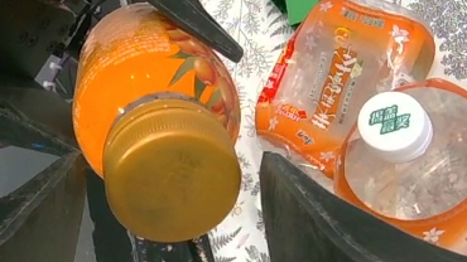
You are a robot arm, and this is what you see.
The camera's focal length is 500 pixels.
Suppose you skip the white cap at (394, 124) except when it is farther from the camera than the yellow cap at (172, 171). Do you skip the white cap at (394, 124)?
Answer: no
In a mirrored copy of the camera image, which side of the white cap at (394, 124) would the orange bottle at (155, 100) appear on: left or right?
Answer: right
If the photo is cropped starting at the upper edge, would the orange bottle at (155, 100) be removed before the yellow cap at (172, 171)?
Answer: yes
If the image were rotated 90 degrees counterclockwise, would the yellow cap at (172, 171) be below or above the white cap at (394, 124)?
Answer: below
